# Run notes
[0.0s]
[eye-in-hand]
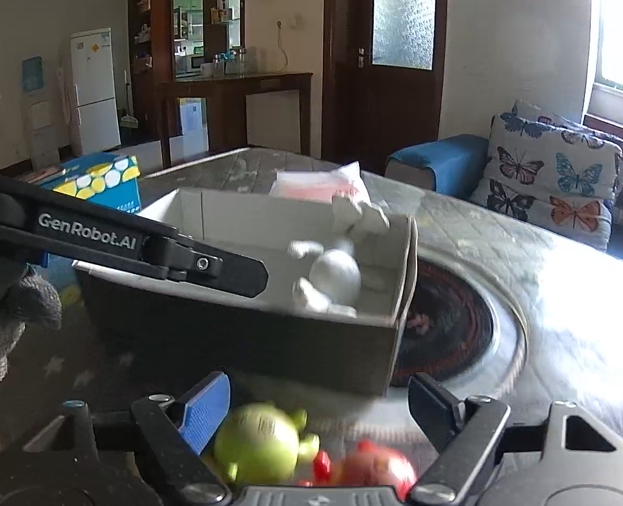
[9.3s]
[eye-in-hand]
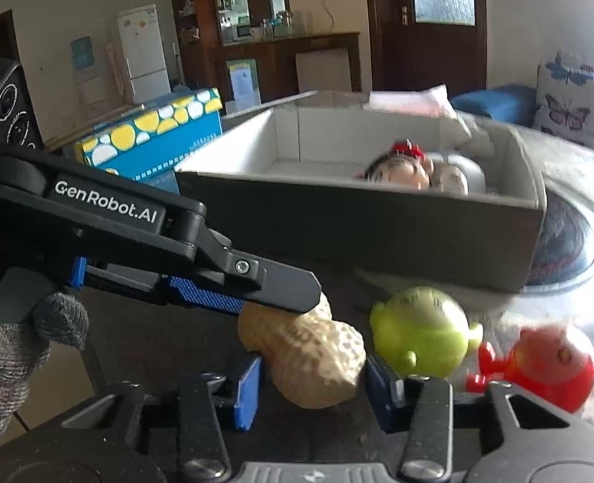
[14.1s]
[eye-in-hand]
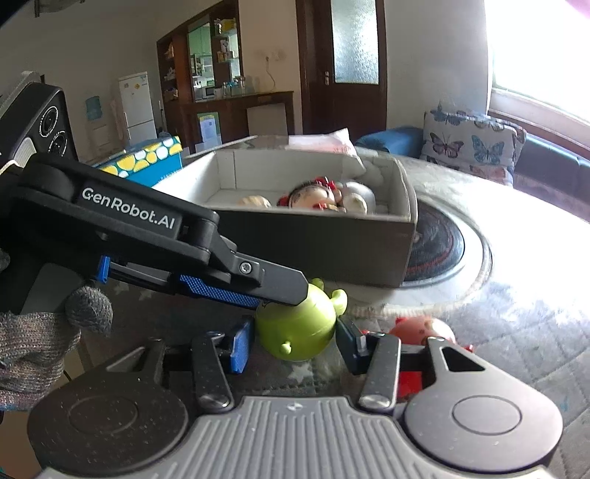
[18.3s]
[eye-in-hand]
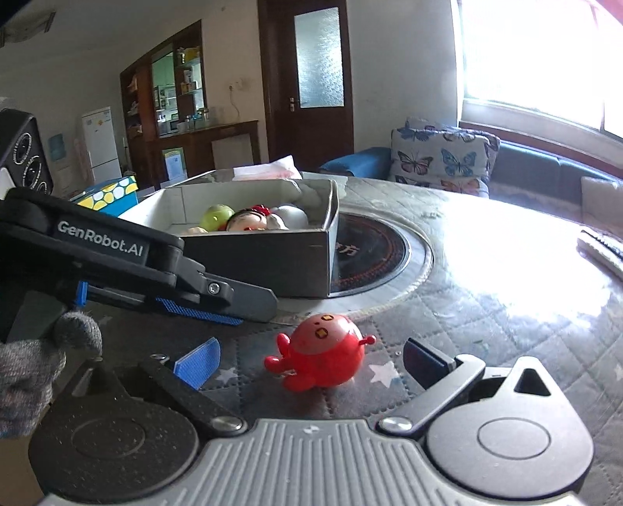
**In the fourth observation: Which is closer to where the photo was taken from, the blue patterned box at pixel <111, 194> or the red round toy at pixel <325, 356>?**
The red round toy

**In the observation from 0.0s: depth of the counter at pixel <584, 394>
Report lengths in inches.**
Roughly 10.4 inches

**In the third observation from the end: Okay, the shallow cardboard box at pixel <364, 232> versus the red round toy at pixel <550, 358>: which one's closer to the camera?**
The red round toy

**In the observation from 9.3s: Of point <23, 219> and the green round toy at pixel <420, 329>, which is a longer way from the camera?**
The green round toy at pixel <420, 329>

